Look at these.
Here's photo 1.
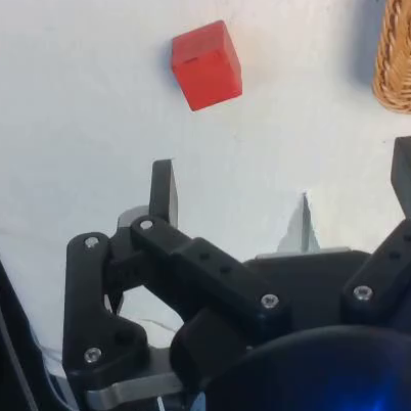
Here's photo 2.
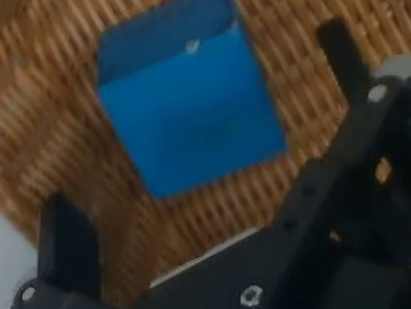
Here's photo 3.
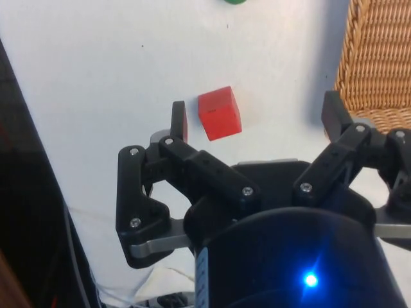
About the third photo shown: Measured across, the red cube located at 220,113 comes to 55 mm.
